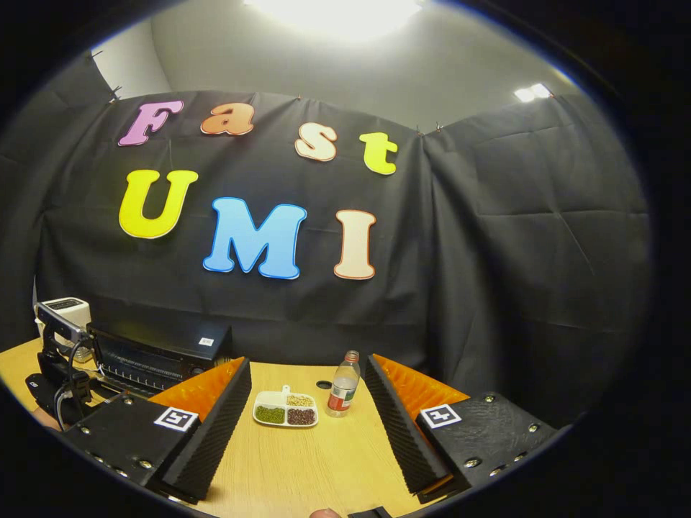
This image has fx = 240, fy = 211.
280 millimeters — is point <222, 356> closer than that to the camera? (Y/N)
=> N
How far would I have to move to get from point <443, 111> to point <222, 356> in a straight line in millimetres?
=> approximately 1927 millimeters
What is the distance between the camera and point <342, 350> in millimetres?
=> approximately 790 millimeters
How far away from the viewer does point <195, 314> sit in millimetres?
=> approximately 642 millimeters
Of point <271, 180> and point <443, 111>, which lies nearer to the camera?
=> point <271, 180>
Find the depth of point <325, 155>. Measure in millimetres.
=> approximately 886 millimeters
